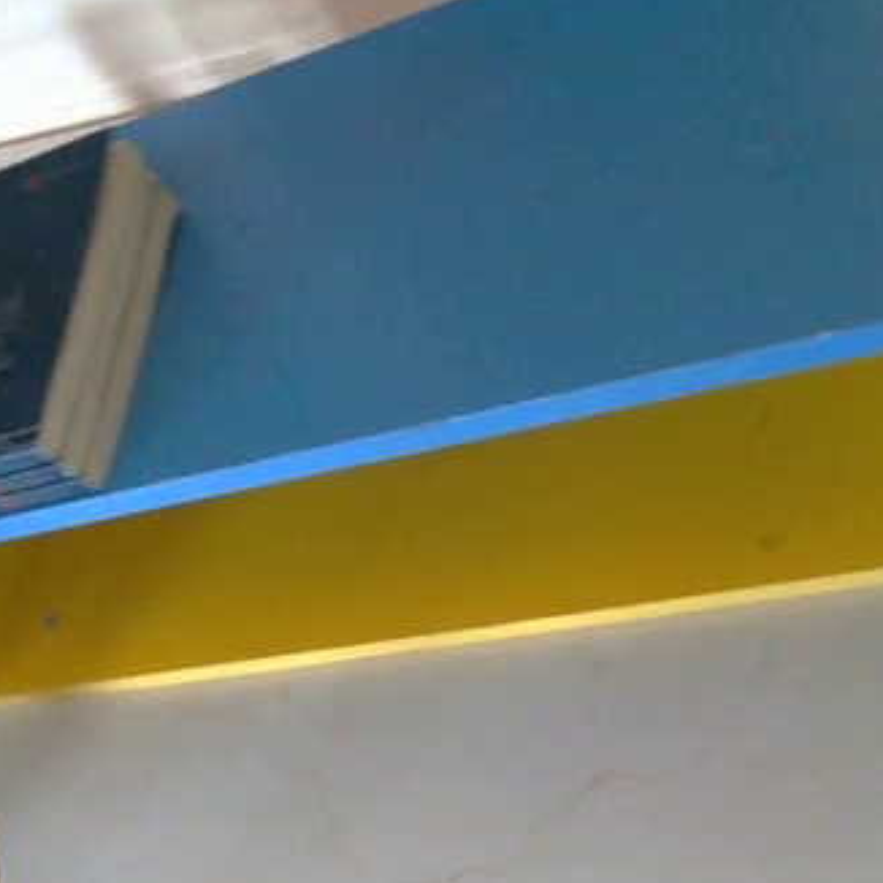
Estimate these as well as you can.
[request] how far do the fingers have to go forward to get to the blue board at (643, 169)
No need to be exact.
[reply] 9 in.
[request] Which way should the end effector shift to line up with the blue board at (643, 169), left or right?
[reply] Right.
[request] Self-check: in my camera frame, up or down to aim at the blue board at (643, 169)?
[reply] Up.
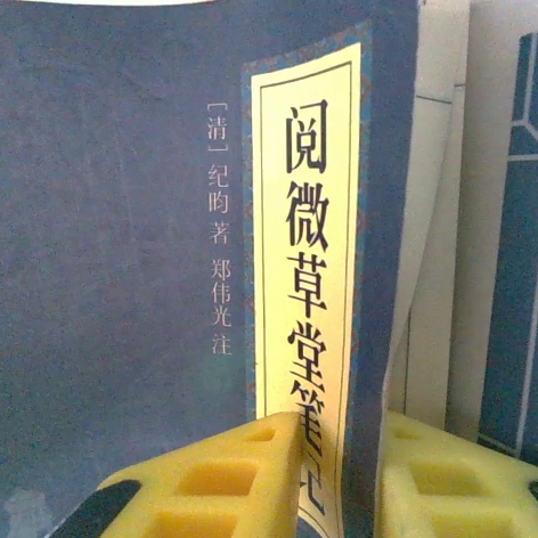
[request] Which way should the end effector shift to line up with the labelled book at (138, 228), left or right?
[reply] Left.
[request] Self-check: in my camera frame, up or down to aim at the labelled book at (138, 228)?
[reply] Up.
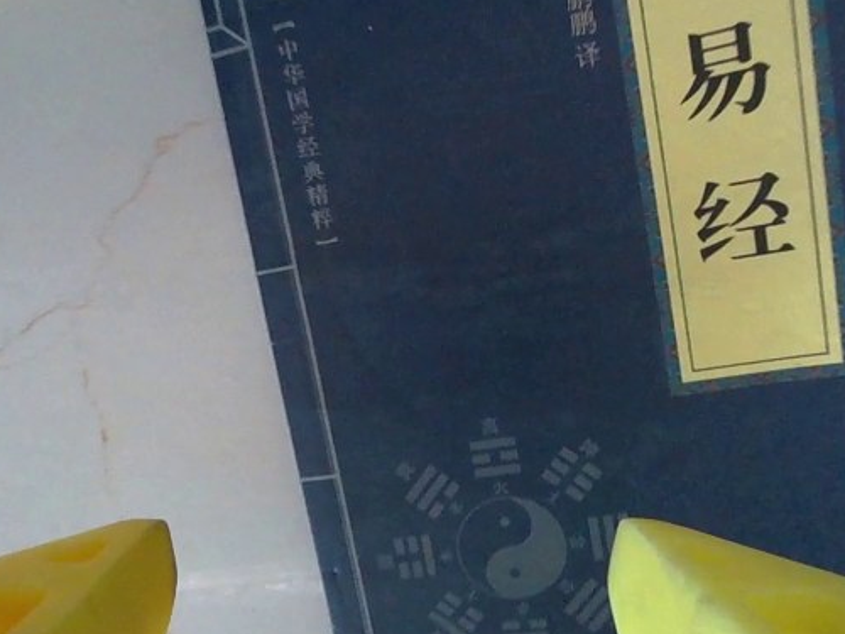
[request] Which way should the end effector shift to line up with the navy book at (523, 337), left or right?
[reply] Right.
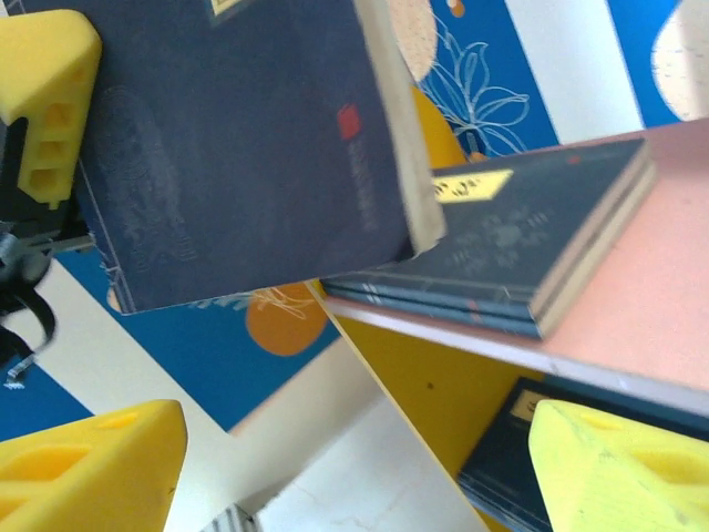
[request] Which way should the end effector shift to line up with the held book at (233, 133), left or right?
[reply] Left.
